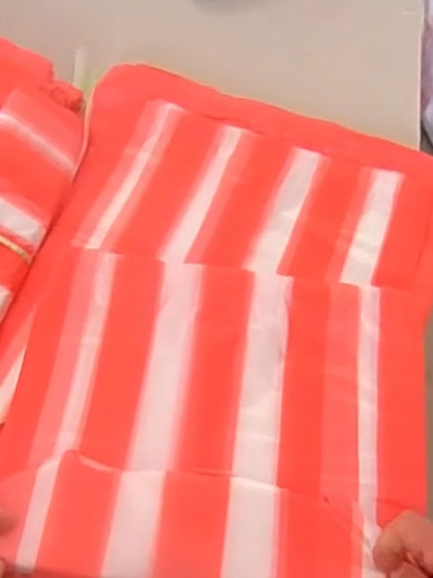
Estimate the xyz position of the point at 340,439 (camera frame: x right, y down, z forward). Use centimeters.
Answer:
(9.1, 11.1, 51.9)

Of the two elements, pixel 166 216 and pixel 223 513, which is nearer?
pixel 223 513

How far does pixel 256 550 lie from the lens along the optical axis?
18.19 inches

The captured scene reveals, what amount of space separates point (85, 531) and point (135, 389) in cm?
11.5

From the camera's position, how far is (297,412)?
0.527 metres

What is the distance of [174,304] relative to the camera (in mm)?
559

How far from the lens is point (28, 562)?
44.7 centimetres

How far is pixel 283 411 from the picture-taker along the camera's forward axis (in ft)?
1.729

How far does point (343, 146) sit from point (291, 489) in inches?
12.52

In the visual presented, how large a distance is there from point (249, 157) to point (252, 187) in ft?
0.111

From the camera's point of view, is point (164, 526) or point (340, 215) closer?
point (164, 526)

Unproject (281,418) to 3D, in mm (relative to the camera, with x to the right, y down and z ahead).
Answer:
(48, 97, 524)

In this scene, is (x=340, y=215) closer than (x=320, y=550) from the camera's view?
No

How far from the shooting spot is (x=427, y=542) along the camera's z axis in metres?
0.426

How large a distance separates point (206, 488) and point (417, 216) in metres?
0.302

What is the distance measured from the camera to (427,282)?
1.917ft

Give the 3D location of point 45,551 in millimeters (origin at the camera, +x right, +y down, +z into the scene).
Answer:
(-112, 172, 450)

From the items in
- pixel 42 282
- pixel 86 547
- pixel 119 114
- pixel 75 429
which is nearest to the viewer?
pixel 86 547

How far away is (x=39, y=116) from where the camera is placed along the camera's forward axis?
24.42 inches

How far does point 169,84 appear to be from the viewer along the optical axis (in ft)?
2.249

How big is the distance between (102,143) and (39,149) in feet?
0.205

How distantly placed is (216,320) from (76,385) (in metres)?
0.119

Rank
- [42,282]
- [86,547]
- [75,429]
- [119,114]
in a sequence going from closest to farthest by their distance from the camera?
[86,547] → [75,429] → [42,282] → [119,114]
